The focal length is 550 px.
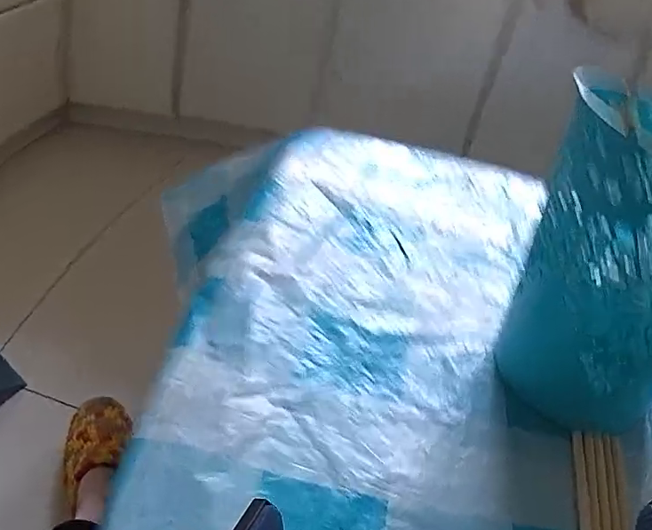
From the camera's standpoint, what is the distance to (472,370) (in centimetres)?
27.7

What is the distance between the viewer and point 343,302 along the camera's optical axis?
0.306 meters

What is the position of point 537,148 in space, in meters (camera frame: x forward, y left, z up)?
(1.176, -0.470, 0.281)

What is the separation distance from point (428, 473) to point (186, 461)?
4.12 inches

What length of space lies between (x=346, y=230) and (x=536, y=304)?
0.504ft

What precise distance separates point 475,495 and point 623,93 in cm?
21.5

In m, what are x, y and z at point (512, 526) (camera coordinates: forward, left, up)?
(0.203, -0.077, -0.111)

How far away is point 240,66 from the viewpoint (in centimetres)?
124.7

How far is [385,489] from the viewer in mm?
213

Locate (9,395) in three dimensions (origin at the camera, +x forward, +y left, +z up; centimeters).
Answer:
(72.3, 49.7, -16.7)

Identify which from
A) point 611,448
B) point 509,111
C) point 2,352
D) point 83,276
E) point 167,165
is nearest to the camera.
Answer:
point 611,448

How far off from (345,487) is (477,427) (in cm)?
7.5

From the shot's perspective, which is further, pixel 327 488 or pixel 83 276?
pixel 83 276

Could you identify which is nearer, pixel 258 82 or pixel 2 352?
pixel 2 352

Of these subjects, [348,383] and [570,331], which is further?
[348,383]

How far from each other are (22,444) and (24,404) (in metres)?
0.072

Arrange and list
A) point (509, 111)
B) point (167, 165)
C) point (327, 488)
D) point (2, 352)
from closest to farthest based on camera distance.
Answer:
point (327, 488), point (2, 352), point (509, 111), point (167, 165)

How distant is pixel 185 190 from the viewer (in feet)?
1.898

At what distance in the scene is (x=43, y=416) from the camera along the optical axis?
70.4 centimetres

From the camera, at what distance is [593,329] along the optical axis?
219 millimetres

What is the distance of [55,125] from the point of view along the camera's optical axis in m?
1.390

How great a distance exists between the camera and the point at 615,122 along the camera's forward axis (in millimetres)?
184

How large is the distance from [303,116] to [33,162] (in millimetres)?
707
